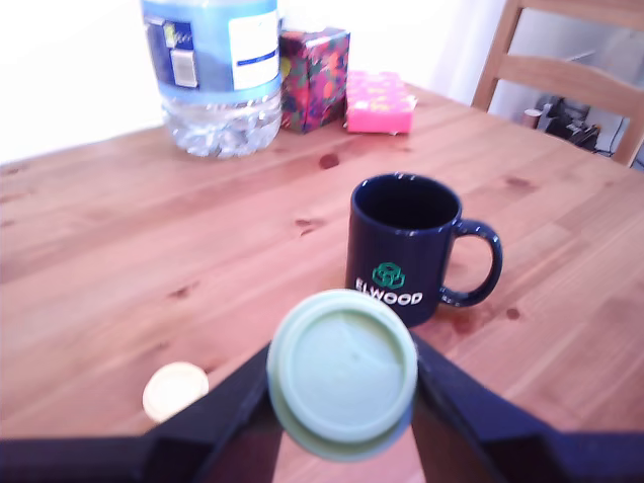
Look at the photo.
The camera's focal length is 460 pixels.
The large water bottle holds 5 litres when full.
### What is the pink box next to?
The pink box is next to a colourful patterned box on the table.

### the spot at column 556, row 42 or the grey-teal pod located at column 342, row 375 nearer to camera
Of the grey-teal pod located at column 342, row 375 and the spot at column 556, row 42, the one nearer the lens is the grey-teal pod located at column 342, row 375.

### How far does the grey-teal pod located at column 342, row 375 sit from the spot at column 157, row 182 (centimeters)?
Measured point to point, the spot at column 157, row 182 and the grey-teal pod located at column 342, row 375 are 49.0 cm apart.

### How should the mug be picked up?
By the handle, keeping it upright.

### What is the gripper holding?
The gripper is holding a round, pale green object with a cream rim.

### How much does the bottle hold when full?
The bottle holds 5 litres when full.

